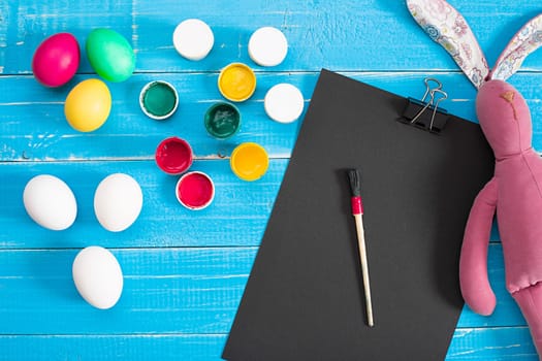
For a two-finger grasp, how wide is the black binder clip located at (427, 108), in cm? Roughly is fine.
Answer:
About 4 cm.
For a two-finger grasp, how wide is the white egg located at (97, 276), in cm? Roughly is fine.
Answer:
About 4 cm.
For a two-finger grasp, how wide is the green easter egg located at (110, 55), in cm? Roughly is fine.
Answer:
About 4 cm.
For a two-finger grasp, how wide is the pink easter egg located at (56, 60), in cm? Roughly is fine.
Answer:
About 4 cm.
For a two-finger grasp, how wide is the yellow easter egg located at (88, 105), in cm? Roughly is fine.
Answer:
About 4 cm.
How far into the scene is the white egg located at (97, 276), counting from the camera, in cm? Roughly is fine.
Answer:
Around 54 cm.
